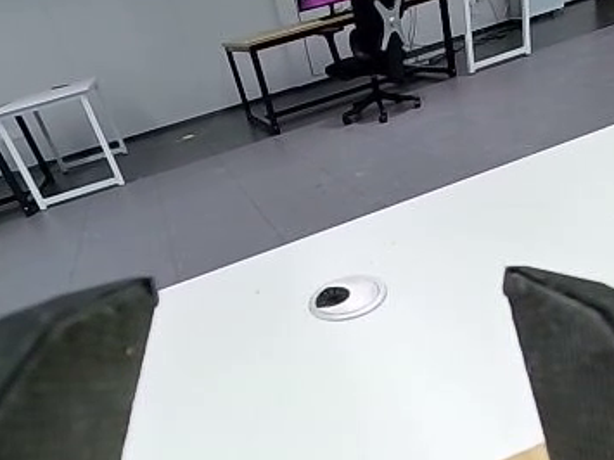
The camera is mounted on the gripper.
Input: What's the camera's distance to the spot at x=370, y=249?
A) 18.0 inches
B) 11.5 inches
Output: A
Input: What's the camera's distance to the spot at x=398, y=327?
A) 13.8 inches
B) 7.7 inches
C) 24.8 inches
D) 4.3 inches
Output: A
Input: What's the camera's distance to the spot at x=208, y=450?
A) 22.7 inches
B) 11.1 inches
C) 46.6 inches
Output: B
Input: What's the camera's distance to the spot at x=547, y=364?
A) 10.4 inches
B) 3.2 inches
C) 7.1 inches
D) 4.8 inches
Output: B
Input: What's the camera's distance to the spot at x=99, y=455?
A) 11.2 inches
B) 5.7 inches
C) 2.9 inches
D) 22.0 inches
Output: C
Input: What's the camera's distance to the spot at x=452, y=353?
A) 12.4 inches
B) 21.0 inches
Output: A
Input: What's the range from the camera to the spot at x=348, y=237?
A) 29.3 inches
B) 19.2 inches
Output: B
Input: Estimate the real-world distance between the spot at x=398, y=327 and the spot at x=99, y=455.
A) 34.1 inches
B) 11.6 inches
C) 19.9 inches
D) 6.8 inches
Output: B
